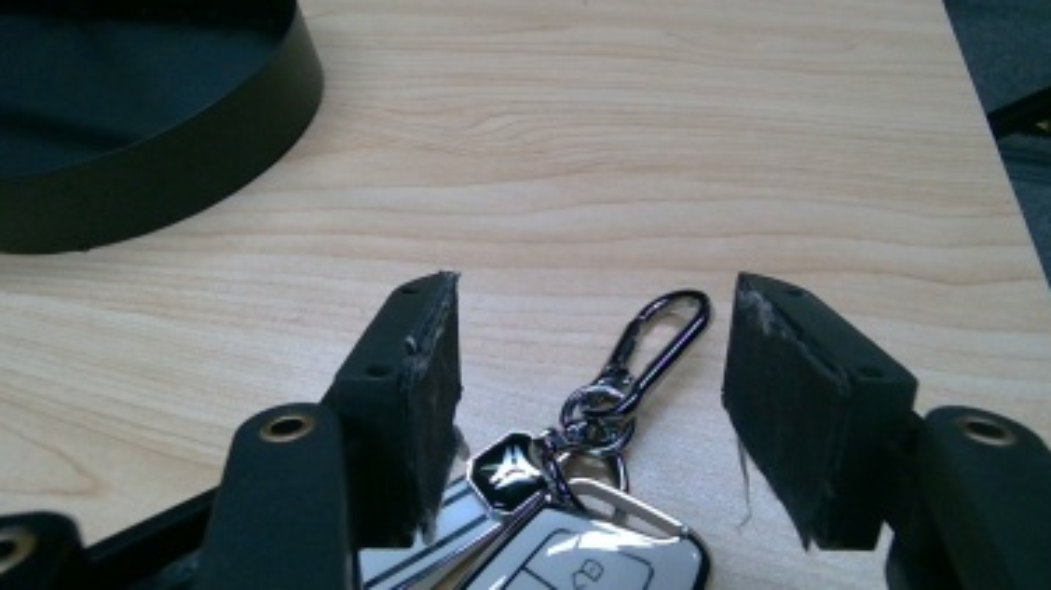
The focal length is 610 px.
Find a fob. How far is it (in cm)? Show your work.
Location: (582, 574)
Opposite edges: (484, 556), (708, 556)
Span in pixels = 708 - 484 = 224 px
Actual span ≈ 4.3 cm
Distance from the camera = focal length * actual span / span in pixels = 610 * 4.3 / 224 = 11.7 cm
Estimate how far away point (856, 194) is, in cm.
19.3
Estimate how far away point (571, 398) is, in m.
0.146
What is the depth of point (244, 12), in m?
0.279
